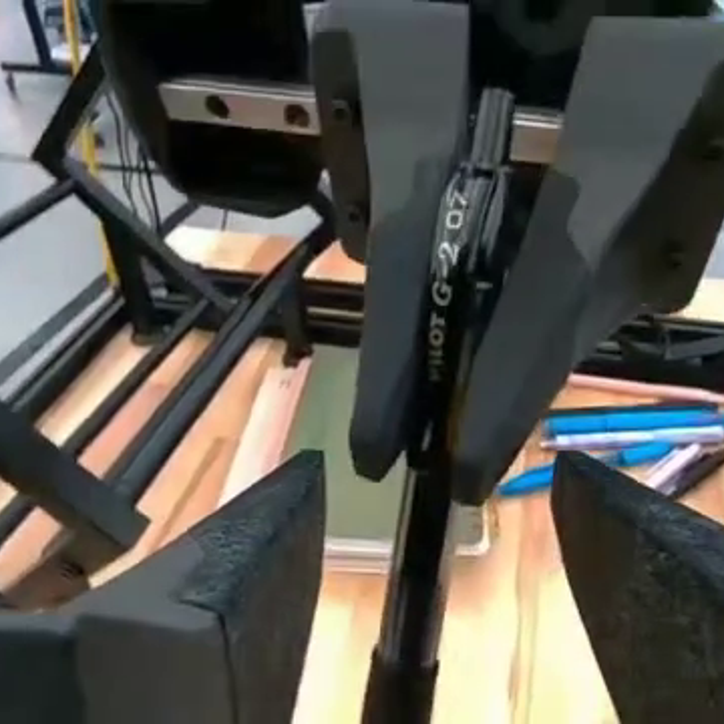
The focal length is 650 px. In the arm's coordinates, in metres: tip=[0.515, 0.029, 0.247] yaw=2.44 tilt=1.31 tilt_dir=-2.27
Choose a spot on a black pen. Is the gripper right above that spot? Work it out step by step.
Black pen: at (429, 383)
Where the gripper would land: (445, 482)
Offset right in the image ~ -0.004 m
Offset up in the image ~ -0.002 m
Image right, in the arm's axes = (cos(yaw), sin(yaw)) = (cos(2.44), sin(2.44)) = (-0.764, 0.645)
Image up, in the arm's axes = (-sin(yaw), cos(yaw)) = (-0.645, -0.764)
Move = offset right * image right + offset up * image up = -0.004 * (-0.764, 0.645) + (-0.002) * (-0.645, -0.764) = (0.004, -0.001) m
New position = tip + move = (0.515, 0.029) + (0.004, -0.001) = (0.519, 0.028) m
Length of the move = sqrt(0.004**2 + (-0.001)**2) = 0.004 m
Lined up (within 0.02 m)? 0.004 < 0.02, so yes
